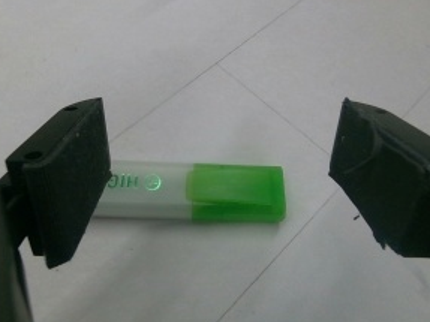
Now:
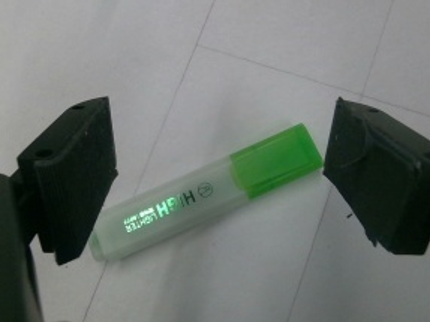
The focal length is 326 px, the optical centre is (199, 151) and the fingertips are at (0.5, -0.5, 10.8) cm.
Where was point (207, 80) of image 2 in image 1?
[210, 94]
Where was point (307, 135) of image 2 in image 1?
[281, 178]
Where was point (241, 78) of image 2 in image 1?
[243, 108]
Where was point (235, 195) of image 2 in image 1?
[181, 203]
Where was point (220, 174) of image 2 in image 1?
[175, 175]
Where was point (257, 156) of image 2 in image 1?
[220, 176]
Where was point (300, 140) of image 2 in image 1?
[271, 180]
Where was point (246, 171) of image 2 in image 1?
[202, 184]
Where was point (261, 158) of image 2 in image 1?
[224, 179]
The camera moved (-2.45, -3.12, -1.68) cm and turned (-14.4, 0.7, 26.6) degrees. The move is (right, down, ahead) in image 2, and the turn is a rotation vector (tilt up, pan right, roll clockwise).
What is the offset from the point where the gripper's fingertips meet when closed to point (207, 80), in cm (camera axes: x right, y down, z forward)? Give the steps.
Same point in image 1: (210, 94)
Lens distortion: small
Corrected for the turn = (210, 94) rotated by (14.4, -0.7, -26.6) degrees = (158, 9)
Disparity in y = 9 - 80 = -71 px
Pixels from centre = 9 - 151 = -142 px
Depth = (focal length * move down - pixels from centre * move ahead) / disparity = (326 * (-3.12) - (-142) * (-1.68)) / (-71) = (-1017.12 - 238.56) / (-71) = -1255.68 / (-71) = 17.7 cm
Right of the camera = (x - centre x) * depth / focal length = (207 - 199) * 17.7 / 326 = 0.4 cm
Down from the camera = (y - centre y) * depth / focal length = (80 - 151) * 17.7 / 326 = -3.9 cm
From the fingertips = (right, down, depth) - fingertips = (0.4, -3.9, 17.7) - (0.5, -0.5, 10.8) = (-0.1, -3.4, 6.9) cm
If I closed now, would that point be between the fingertips? no
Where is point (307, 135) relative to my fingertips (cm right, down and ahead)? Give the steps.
Same point in image 1: (281, 178)
Lens distortion: small
Corrected for the turn = (281, 178) rotated by (14.4, -0.7, -26.6) degrees = (263, 59)
Disparity in y = 59 - 135 = -76 px
Pixels from centre = 59 - 151 = -92 px
Depth = (focal length * move down - pixels from centre * move ahead) / disparity = (326 * (-3.12) - (-92) * (-1.68)) / (-76) = (-1017.12 - 154.56) / (-76) = -1171.68 / (-76) = 15.4 cm
Right of the camera = (x - centre x) * depth / focal length = (307 - 199) * 15.4 / 326 = 5.1 cm
Down from the camera = (y - centre y) * depth / focal length = (135 - 151) * 15.4 / 326 = -0.8 cm
From the fingertips = (right, down, depth) - fingertips = (5.1, -0.8, 15.4) - (0.5, -0.5, 10.8) = (4.6, -0.3, 4.6) cm
If I closed now, would that point be between the fingertips? no
